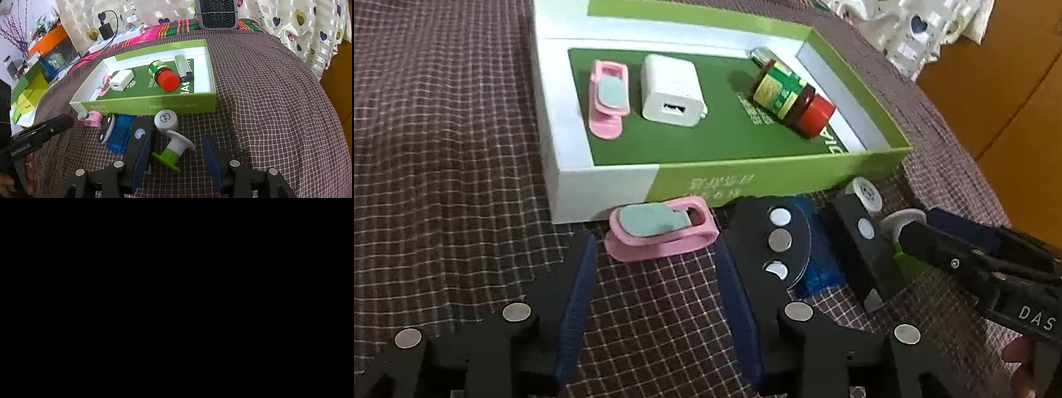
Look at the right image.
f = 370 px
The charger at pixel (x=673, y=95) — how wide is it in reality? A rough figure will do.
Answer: 3 cm
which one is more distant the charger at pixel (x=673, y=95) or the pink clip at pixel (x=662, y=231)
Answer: the charger
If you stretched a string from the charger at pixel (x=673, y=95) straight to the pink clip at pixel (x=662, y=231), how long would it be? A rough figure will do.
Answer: 8 cm
